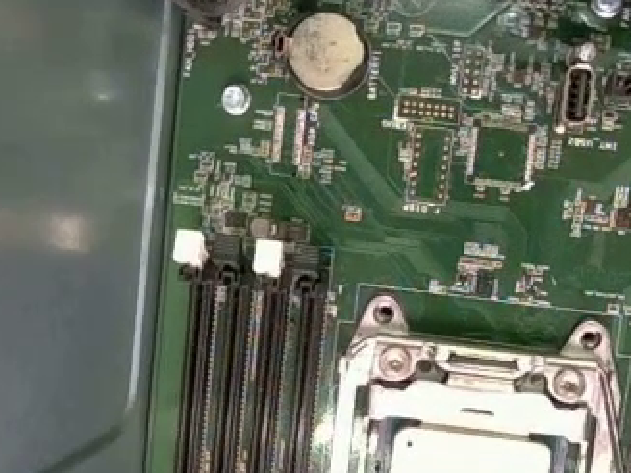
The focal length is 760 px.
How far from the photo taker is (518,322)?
0.650 ft

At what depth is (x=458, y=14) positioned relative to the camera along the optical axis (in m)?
0.201

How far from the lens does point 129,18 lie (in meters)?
0.190

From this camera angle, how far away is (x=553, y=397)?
0.191 metres

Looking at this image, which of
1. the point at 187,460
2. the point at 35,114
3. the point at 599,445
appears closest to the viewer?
the point at 35,114

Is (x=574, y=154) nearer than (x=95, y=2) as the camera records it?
No

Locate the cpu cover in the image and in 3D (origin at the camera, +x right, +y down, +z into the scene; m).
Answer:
(478,377), at (0.043, 0.037, 0.195)

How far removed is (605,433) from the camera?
0.630 feet

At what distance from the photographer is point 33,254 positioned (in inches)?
6.30

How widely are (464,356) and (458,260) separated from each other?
0.085 ft

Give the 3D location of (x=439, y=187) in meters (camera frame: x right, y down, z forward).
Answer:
(0.033, -0.013, 0.202)

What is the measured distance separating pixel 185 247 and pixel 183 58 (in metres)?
0.054

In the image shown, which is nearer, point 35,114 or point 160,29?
point 35,114

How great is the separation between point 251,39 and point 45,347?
9.7 centimetres

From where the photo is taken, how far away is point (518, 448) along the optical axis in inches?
7.50

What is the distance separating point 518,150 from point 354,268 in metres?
0.054

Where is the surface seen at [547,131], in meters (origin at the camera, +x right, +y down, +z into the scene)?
(0.061, -0.028, 0.197)

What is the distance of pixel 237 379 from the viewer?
0.686 feet
